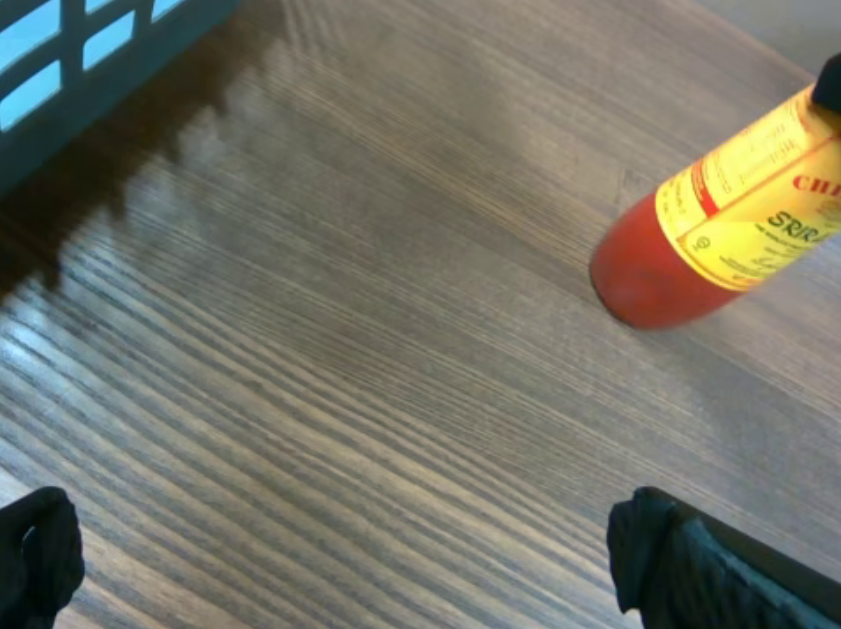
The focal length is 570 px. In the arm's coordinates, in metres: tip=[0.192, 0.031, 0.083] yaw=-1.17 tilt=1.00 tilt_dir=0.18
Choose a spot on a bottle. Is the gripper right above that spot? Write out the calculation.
Bottle: at (769, 196)
Spot straight below the gripper: (249, 568)
Offset right in the image ≈ 0.165 m
Offset up in the image ≈ 0.125 m
Image right, in the arm's axes = (cos(yaw), sin(yaw)) = (cos(-1.17), sin(-1.17)) = (0.390, -0.921)
Image up, in the arm's axes = (-sin(yaw), cos(yaw)) = (0.921, 0.390)
Move = offset right * image right + offset up * image up = 0.165 * (0.390, -0.921) + 0.125 * (0.921, 0.390) = (0.179, -0.103) m
New position = tip + move = (0.192, 0.031) + (0.179, -0.103) = (0.371, -0.072) m
Length of the move = sqrt(0.179^2 + (-0.103)^2) = 0.207 m
Lined up (within 0.02 m)? 0.207 >= 0.02, so no
